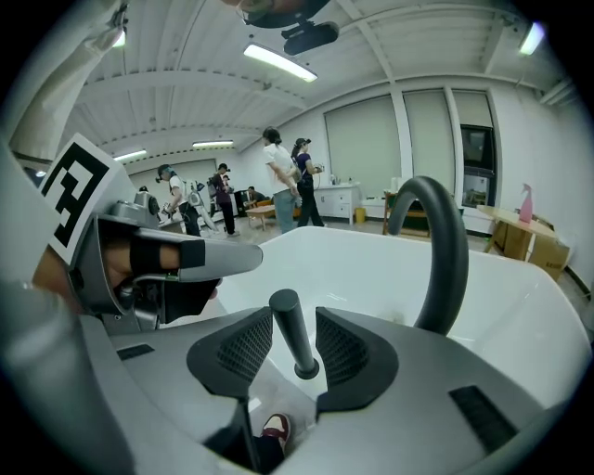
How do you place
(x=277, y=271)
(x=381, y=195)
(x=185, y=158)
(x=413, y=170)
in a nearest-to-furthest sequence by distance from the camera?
(x=277, y=271), (x=413, y=170), (x=381, y=195), (x=185, y=158)

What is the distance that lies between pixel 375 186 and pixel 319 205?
1241 mm

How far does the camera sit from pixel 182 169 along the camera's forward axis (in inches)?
136.68

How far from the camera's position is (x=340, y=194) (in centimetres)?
261.7

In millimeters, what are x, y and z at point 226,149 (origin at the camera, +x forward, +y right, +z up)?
(4188, -2440, 3101)

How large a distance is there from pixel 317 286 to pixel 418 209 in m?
1.714

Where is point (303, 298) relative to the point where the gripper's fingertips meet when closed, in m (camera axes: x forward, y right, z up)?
(0.752, 0.057, -0.338)

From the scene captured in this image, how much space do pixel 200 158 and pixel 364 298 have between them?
18.232 feet

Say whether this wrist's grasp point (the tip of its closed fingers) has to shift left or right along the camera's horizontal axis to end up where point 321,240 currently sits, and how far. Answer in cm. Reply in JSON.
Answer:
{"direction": "right", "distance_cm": 17.0}

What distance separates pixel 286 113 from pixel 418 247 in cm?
404.7

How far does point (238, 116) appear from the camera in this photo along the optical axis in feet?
8.633

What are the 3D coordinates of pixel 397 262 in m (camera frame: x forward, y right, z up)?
(0.588, 0.492, -0.119)

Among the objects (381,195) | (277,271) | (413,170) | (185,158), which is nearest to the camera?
(277,271)

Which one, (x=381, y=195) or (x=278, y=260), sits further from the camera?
(x=381, y=195)

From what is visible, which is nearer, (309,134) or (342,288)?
(342,288)

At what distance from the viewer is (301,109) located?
8.691 feet

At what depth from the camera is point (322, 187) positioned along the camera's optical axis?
2.807 metres

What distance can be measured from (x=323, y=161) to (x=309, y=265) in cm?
292.6

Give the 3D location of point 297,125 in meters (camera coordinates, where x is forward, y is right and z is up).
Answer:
(3.029, 0.035, 2.862)

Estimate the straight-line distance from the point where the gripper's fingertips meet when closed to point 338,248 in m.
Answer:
0.755

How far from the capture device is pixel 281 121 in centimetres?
305.2

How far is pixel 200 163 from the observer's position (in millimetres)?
3824

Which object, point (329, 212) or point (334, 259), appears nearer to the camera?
point (334, 259)

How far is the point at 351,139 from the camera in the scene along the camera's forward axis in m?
2.463

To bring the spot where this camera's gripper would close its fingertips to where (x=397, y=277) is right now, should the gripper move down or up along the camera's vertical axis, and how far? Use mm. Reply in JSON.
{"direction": "down", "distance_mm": 147}

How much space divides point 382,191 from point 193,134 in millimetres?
4462

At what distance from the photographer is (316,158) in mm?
3098
